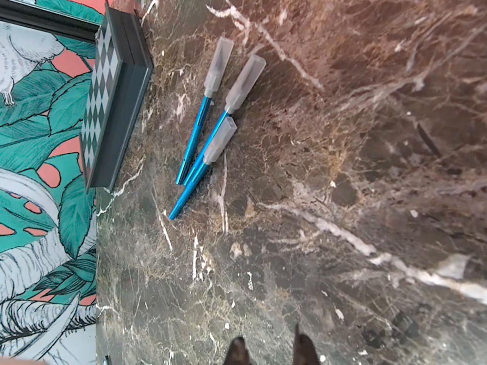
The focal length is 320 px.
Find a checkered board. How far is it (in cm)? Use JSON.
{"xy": [121, 72], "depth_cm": 38.5}
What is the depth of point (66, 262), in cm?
63.2
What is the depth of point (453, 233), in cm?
12.8
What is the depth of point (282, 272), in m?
0.206
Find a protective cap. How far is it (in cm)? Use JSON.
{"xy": [225, 45], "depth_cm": 25.1}
